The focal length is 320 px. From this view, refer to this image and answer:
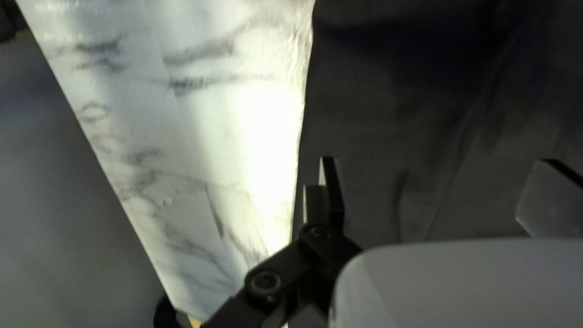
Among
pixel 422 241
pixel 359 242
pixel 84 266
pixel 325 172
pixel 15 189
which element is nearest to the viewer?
pixel 325 172

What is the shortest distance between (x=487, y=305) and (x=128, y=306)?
1.826 feet

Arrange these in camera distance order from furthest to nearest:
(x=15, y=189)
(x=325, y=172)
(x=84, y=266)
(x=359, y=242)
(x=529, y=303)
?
(x=84, y=266)
(x=15, y=189)
(x=359, y=242)
(x=325, y=172)
(x=529, y=303)

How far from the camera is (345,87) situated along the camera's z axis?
197 mm

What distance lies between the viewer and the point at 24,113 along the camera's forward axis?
1.108ft

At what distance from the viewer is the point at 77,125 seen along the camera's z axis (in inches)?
14.87

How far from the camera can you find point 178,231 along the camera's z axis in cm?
39.8

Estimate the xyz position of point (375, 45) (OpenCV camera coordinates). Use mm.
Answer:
(44, -68, 177)

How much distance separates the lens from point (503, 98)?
0.547ft

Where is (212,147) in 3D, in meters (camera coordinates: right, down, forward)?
(-0.069, -0.022, 0.284)

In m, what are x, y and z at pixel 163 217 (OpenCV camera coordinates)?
(-0.154, 0.052, 0.394)

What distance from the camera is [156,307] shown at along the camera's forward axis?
561 millimetres

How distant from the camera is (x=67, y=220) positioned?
1.303 ft

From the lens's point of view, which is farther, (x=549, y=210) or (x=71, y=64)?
(x=71, y=64)

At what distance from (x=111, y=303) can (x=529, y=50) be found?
55.0 centimetres

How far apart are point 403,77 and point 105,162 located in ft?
1.121

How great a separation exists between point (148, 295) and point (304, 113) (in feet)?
1.512

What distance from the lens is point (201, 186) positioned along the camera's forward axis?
324mm

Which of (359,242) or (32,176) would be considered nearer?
(359,242)

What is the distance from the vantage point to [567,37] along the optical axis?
0.142 metres

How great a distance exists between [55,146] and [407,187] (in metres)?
0.373

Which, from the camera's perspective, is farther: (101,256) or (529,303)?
(101,256)

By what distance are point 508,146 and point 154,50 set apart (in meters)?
0.245
